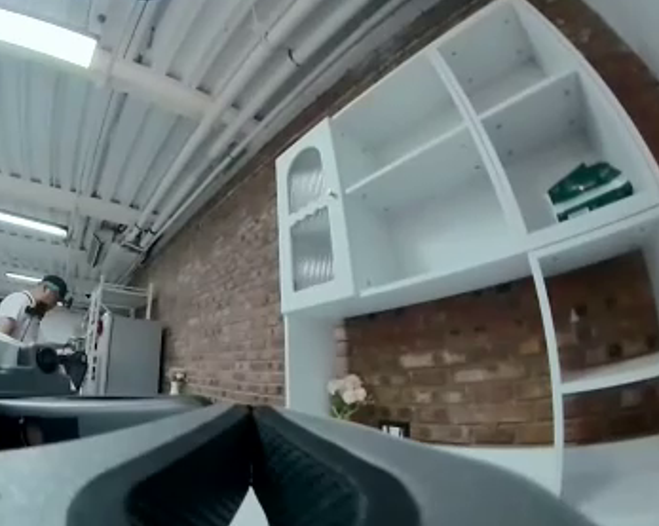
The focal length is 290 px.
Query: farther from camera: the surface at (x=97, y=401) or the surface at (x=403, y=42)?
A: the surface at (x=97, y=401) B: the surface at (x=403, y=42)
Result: B
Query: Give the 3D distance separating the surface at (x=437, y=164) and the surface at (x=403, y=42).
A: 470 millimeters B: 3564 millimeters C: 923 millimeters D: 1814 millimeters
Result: C
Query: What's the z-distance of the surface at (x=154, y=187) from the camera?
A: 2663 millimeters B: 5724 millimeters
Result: A
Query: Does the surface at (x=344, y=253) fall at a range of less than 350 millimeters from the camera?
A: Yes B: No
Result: B
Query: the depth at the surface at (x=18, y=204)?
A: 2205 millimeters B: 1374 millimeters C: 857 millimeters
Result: A
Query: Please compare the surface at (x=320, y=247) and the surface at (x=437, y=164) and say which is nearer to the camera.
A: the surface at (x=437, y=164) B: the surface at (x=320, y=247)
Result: A
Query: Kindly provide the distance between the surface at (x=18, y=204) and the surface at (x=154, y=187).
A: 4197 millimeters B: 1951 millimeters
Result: B
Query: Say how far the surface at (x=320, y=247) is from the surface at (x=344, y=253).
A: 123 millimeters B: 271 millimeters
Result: A
